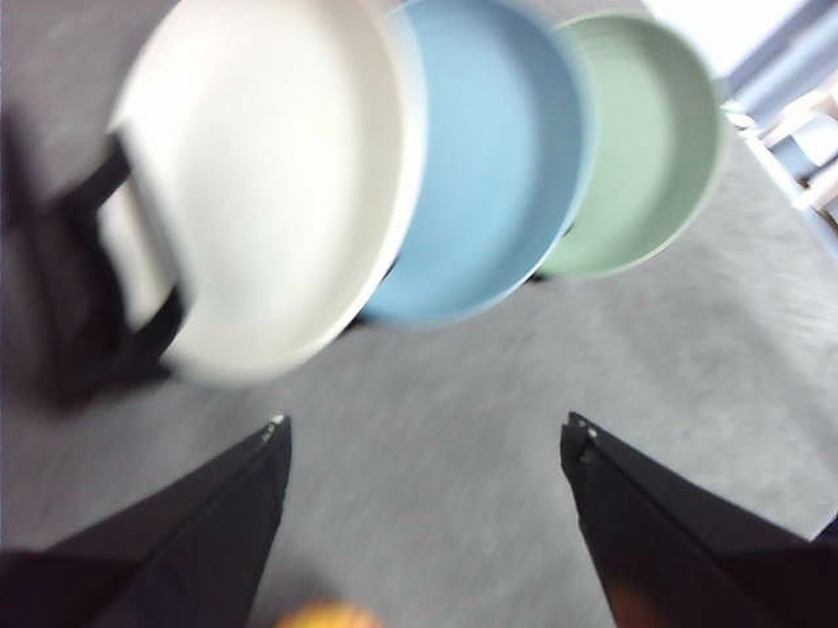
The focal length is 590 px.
In gripper-forward terms, how far away is the yellow plate seen at (261, 182) from the tips?
a. 20.5 cm b. 11.1 cm
a
Does pointing the jaws straight at the yellow plate seen at (261, 182) require an upward or a downward shift in the gripper camera image?
a. down b. up
b
left or right to line up w/ the yellow plate seen at (261, 182)?
a. right b. left
b
